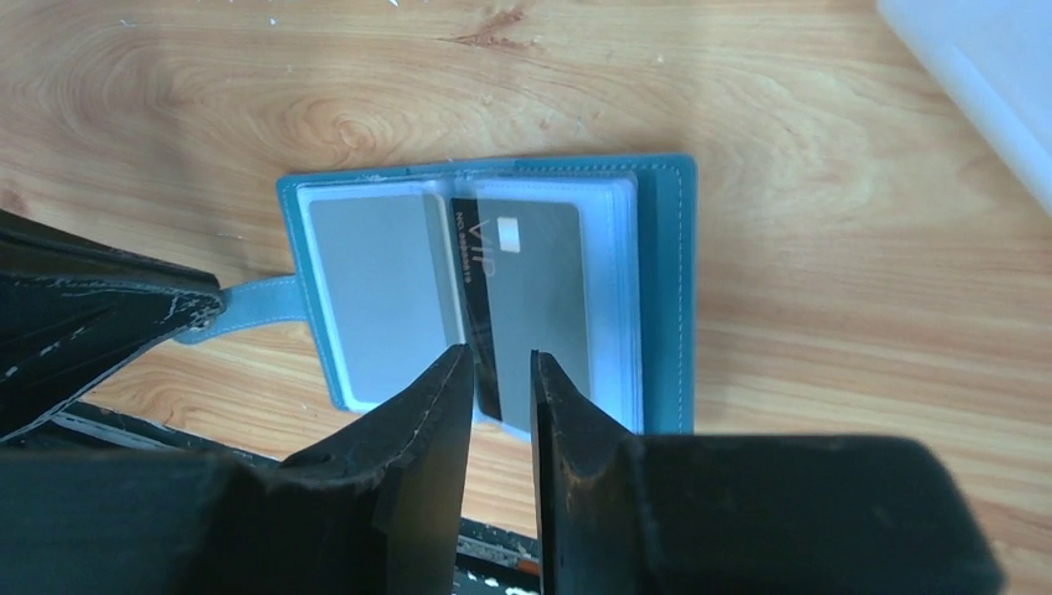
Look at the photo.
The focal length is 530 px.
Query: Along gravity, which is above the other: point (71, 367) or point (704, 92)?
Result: point (71, 367)
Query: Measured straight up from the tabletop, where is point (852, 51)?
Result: 0.0 inches
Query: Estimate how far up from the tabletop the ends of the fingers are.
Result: 2.0 inches
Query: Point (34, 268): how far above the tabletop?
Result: 3.1 inches
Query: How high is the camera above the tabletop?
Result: 6.9 inches
